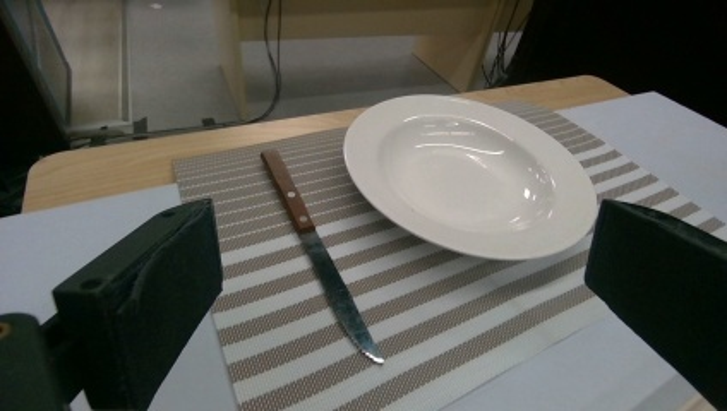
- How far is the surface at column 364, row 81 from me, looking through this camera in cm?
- Estimated at 198.2cm.
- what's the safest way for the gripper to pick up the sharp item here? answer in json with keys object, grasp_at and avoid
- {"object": "knife", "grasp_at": "brown wooden handle", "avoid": "metal blade"}
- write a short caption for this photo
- a simple place setting between gripper fingers
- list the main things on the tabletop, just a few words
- white plate, knife, striped placemat
